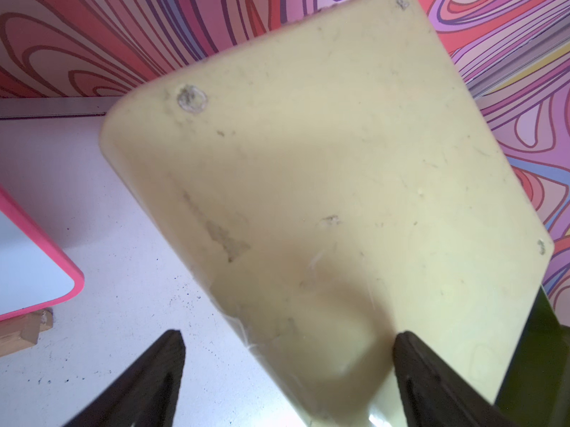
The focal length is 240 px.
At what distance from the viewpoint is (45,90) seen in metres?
0.276

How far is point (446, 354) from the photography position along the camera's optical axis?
0.357ft

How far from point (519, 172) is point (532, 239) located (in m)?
0.506

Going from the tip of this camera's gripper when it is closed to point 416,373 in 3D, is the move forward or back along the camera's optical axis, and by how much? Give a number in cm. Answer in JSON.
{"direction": "back", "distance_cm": 1.8}

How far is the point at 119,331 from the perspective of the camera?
254 millimetres

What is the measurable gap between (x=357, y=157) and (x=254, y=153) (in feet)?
0.156

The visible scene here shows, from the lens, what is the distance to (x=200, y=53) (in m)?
0.286

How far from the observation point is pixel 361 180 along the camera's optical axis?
0.345ft

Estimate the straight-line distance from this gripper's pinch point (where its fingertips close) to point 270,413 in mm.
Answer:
257

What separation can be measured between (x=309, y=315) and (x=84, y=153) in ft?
1.023

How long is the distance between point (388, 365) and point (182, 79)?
128 mm

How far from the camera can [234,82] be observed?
9.3 centimetres

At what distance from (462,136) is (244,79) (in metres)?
0.136

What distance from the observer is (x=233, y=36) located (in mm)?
277

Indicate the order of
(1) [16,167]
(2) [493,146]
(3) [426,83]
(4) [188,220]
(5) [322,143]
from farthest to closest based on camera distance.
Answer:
1. (1) [16,167]
2. (2) [493,146]
3. (3) [426,83]
4. (5) [322,143]
5. (4) [188,220]

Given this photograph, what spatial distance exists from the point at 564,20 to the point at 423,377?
664 millimetres

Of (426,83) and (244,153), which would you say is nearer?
(244,153)

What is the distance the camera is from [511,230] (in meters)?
0.152

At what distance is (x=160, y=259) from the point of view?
27.7 centimetres

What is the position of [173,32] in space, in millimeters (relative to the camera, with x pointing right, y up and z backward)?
(-117, 179, -254)

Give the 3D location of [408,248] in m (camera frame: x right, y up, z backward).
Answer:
(0.057, -0.015, -0.109)

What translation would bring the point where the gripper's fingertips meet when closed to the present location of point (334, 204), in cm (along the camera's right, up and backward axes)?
(1.7, 5.3, -0.2)

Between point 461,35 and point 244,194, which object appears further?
point 461,35

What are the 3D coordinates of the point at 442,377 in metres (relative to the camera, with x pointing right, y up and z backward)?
(0.046, -0.045, -0.069)

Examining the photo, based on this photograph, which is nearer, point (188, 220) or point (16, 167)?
point (188, 220)

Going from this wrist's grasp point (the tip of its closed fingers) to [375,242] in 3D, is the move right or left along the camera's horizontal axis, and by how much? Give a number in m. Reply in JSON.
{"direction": "right", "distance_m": 0.035}

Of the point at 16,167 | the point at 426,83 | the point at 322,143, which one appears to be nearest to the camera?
the point at 322,143
